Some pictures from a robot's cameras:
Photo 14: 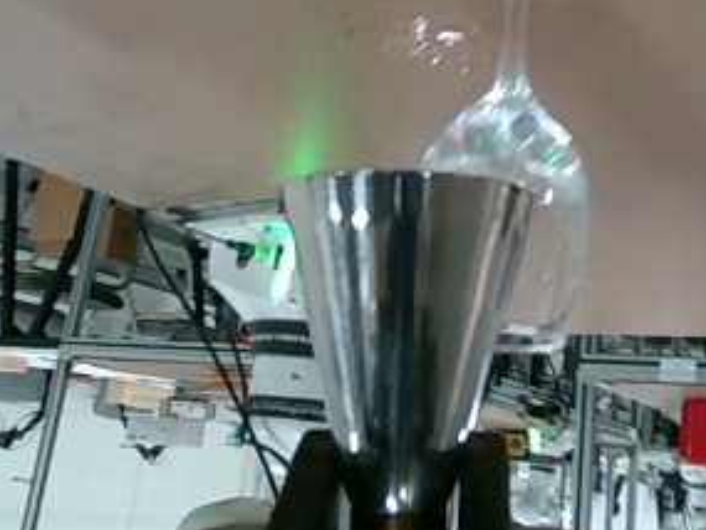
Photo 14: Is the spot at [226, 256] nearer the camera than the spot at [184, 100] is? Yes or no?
no

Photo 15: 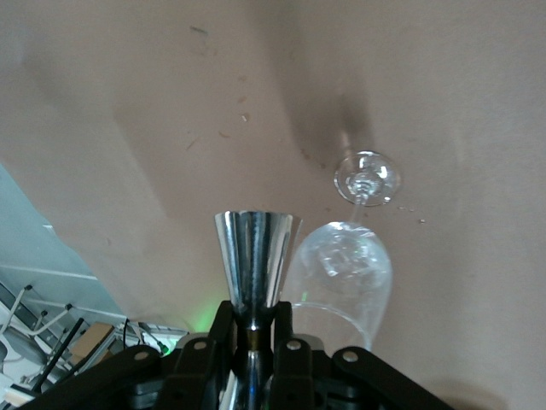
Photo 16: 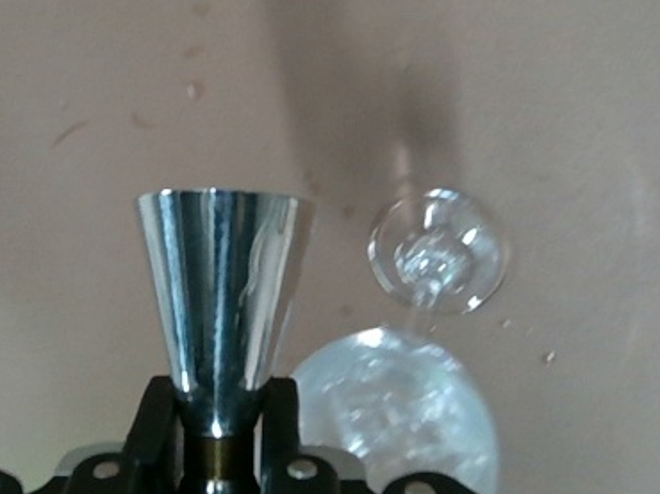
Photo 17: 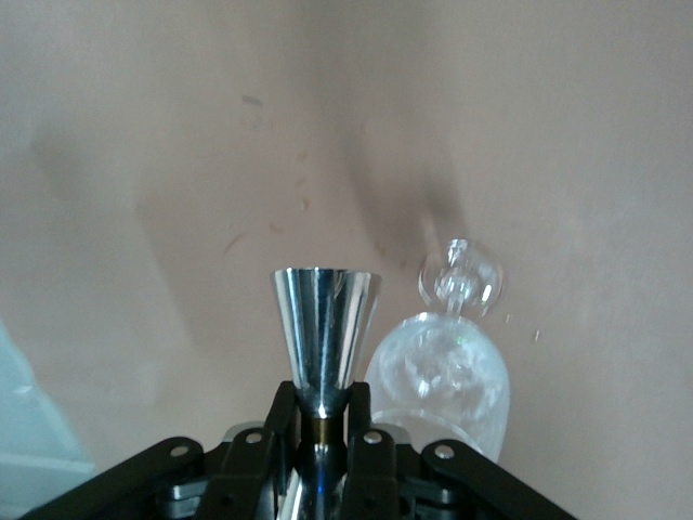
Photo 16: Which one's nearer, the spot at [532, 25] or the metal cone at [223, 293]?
metal cone at [223, 293]

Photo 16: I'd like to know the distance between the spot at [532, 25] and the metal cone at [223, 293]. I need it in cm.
21.4

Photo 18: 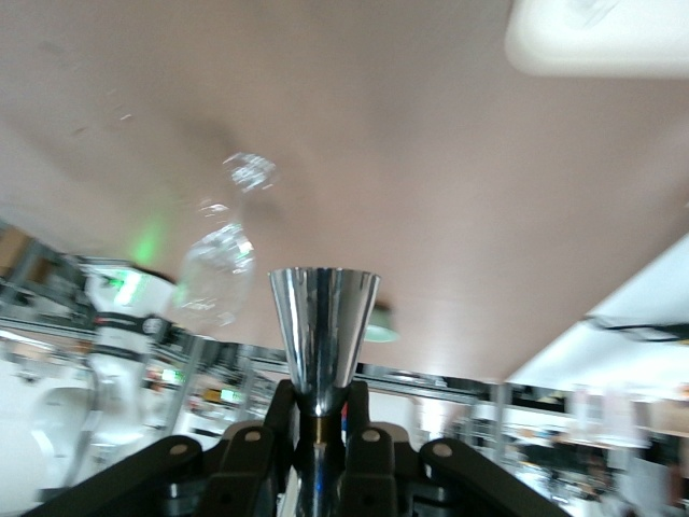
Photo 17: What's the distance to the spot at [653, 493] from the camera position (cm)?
37.0

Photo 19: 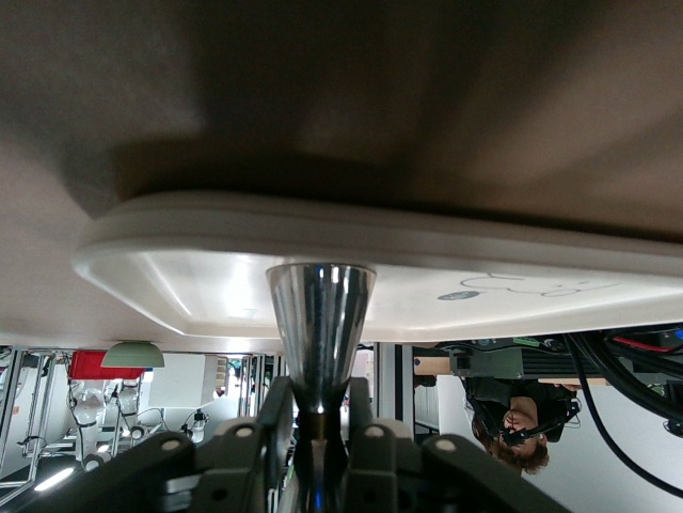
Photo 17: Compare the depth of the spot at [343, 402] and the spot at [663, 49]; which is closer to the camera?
spot at [343, 402]

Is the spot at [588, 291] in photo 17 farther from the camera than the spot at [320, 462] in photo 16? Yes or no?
yes

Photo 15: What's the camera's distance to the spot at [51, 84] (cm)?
43.8

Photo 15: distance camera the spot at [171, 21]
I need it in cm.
33.0

